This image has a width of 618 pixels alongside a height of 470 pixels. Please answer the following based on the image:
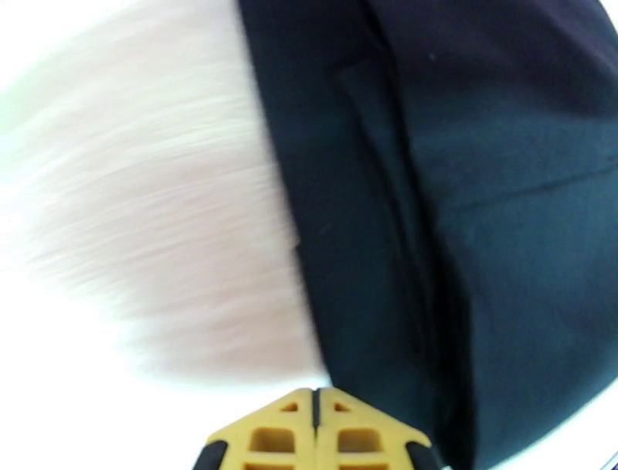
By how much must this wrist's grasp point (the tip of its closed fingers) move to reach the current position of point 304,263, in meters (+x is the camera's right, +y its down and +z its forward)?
(-0.005, -0.041, 0.017)

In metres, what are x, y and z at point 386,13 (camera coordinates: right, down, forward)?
(0.029, -0.089, 0.100)

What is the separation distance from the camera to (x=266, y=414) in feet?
0.238

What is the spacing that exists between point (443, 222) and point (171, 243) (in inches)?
3.73

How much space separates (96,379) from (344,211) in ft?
0.421

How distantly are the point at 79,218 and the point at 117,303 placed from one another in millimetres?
37

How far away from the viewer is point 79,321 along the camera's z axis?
105 millimetres

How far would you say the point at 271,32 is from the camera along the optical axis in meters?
0.099

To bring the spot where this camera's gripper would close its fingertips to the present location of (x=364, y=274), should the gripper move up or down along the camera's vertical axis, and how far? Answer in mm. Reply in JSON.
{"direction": "up", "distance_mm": 37}

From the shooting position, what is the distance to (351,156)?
0.345 ft

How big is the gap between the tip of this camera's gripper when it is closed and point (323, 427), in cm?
2.4

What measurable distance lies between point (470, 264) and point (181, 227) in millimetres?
103

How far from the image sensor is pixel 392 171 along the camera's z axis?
0.106 meters

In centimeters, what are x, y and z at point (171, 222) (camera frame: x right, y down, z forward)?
(-4.8, -0.7, 10.4)

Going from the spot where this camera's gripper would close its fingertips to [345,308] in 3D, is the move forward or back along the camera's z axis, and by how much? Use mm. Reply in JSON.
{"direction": "forward", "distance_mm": 19}

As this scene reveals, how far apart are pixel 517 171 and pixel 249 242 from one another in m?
0.107

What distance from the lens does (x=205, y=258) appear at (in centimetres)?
10.6

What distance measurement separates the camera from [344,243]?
0.107 m

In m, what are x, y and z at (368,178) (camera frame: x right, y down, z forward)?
(0.018, -0.021, 0.106)

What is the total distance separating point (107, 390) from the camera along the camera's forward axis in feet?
0.356

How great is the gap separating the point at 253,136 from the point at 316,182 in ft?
0.085

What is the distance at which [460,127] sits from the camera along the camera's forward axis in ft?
0.344
